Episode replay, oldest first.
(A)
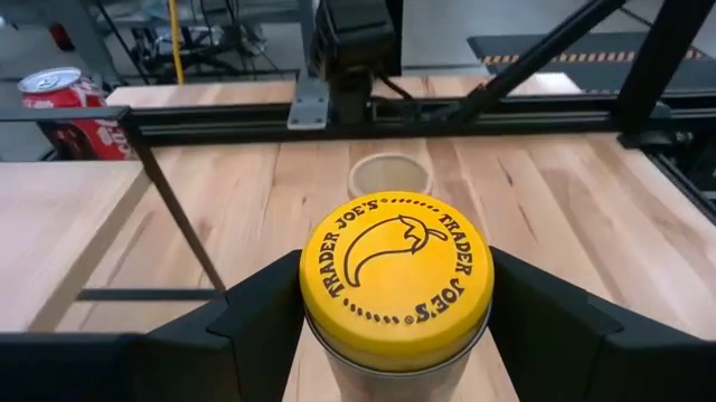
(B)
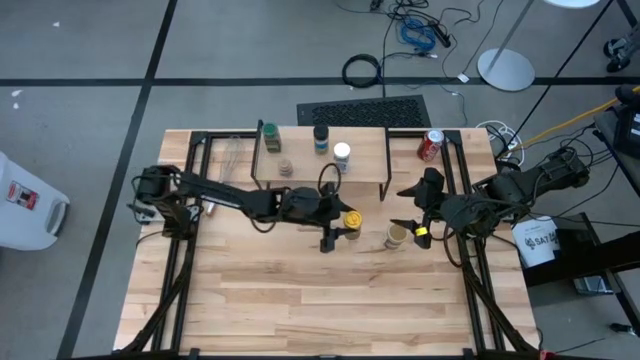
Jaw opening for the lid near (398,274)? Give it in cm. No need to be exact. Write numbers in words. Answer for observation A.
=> four centimetres
